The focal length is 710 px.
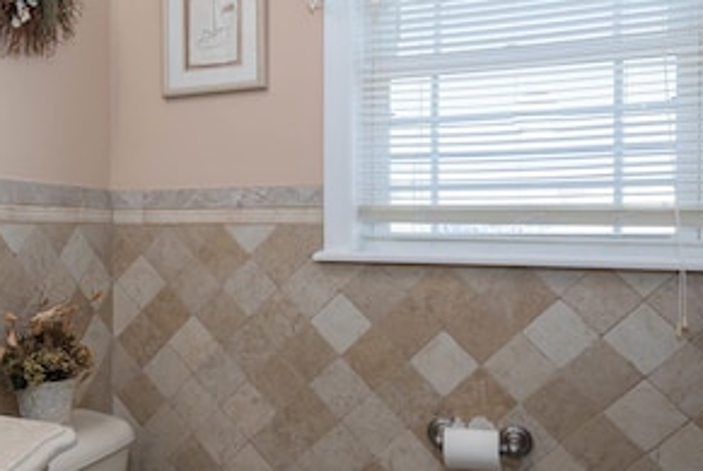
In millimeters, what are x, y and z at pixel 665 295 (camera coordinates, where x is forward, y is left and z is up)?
(1679, -654, -135)

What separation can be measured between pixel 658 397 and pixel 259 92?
1183 millimetres

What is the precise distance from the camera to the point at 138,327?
76.7 inches

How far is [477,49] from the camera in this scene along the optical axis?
1822mm

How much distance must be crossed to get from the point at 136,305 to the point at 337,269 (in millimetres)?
599

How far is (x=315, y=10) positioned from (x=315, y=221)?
1.76 feet

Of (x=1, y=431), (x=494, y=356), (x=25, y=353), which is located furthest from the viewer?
(x=494, y=356)

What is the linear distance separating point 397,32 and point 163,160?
71 cm

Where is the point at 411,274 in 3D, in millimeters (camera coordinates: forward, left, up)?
(1790, -134, -97)

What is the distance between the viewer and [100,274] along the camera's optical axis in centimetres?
191

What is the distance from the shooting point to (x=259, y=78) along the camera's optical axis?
74.2 inches

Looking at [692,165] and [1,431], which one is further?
[692,165]

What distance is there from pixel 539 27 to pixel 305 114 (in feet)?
1.90

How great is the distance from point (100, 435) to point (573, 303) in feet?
3.67

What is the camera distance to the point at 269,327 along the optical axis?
1.86 m

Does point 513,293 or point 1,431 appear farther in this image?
point 513,293

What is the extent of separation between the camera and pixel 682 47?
68.2 inches

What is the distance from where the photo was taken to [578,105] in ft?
5.83

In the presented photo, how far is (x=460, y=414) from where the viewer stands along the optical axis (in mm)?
1753

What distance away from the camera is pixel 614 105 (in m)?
1.76

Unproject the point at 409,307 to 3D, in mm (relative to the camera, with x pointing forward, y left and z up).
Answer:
(1787, -129, -180)

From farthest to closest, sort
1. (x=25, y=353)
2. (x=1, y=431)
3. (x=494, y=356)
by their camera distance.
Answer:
(x=494, y=356)
(x=25, y=353)
(x=1, y=431)
